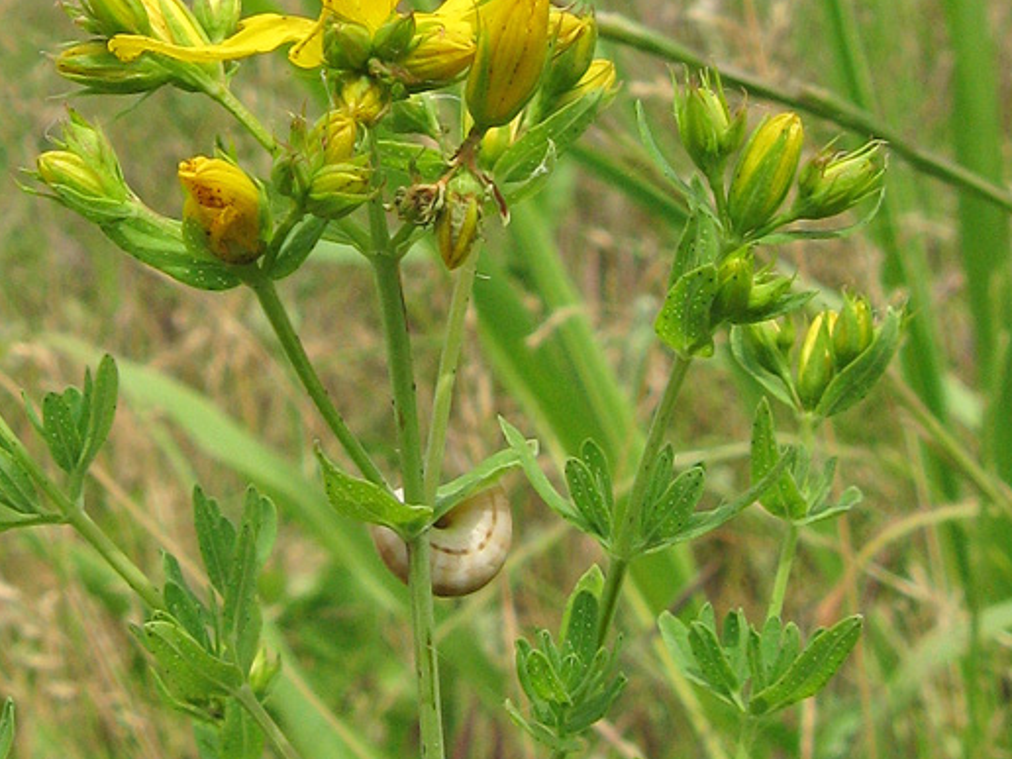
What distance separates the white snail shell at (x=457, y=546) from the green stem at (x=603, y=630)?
0.6 in

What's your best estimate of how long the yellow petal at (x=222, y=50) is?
0.7 in

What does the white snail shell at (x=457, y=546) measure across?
0.5 in

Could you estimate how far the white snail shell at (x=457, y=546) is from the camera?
9.0 in

